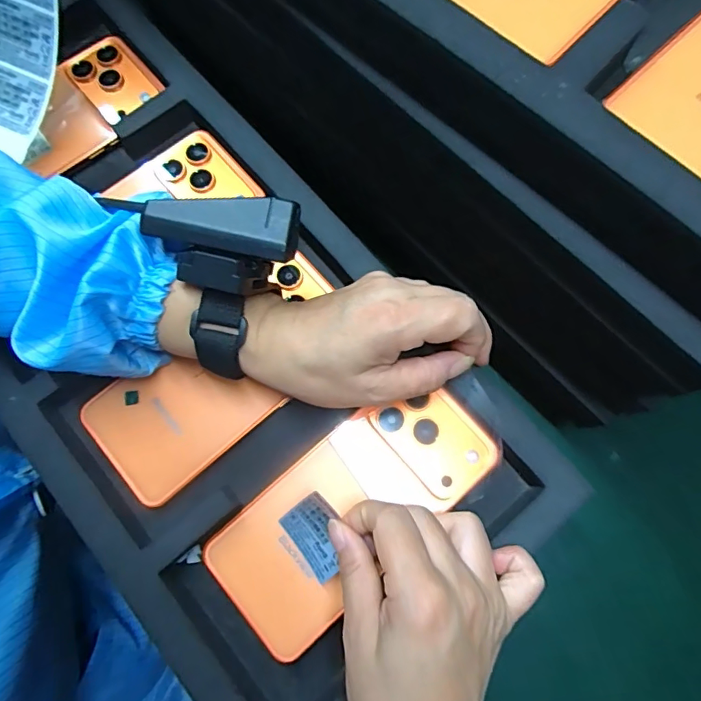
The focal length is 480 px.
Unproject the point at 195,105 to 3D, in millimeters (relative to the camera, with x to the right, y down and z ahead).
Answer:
(-103, -163, 320)

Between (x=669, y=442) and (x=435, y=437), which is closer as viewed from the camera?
(x=435, y=437)

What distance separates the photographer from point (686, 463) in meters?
0.327

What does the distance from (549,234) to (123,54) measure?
324mm

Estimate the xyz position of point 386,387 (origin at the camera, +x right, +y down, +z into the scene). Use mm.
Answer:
(18, 18, 238)

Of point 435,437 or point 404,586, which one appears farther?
point 435,437

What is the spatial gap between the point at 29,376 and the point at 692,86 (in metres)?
0.348

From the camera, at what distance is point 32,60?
0.952 ft

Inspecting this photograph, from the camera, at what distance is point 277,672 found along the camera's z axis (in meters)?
0.254

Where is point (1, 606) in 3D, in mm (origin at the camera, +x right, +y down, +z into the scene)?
(-172, 126, 237)

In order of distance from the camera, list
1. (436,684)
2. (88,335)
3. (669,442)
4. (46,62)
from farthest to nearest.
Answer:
1. (669,442)
2. (46,62)
3. (88,335)
4. (436,684)

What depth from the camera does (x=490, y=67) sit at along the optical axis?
180mm

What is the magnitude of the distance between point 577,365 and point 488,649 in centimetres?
14.8

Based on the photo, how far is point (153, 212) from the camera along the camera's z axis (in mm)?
219

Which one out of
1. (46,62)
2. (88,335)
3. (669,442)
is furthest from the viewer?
(669,442)

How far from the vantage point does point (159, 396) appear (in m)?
0.284

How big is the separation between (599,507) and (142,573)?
286 mm

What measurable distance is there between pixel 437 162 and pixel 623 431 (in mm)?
232

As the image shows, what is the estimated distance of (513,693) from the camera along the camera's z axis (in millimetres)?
290

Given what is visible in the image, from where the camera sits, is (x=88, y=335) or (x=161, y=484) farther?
(x=161, y=484)

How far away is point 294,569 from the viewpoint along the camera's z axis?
25.9 centimetres

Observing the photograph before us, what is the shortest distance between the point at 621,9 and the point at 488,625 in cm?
26.0

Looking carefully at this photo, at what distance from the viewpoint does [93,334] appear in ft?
0.729
